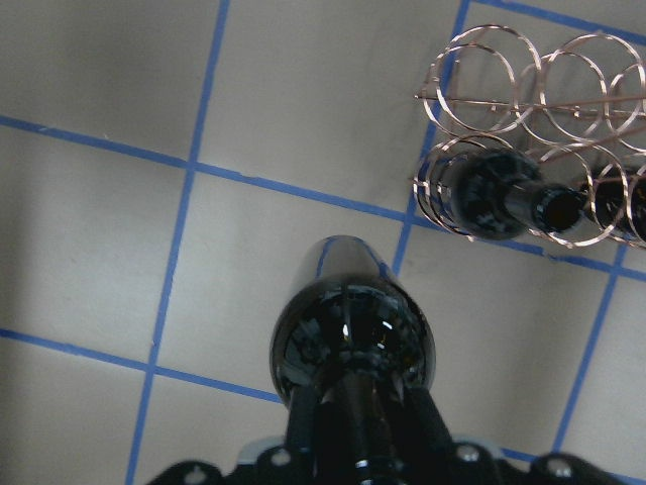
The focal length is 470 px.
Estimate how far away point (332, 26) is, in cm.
48.7
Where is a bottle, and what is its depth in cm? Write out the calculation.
Pixel: (492, 191)
Edge pixels: (507, 149), (507, 238)
Span in the image = 238 − 149 = 89 px
Real span ≈ 6.7 cm
Depth = focal length × real span / span in the image = 470 × 6.7 / 89 = 35.4 cm
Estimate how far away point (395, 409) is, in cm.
14.8
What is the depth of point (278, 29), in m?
0.49
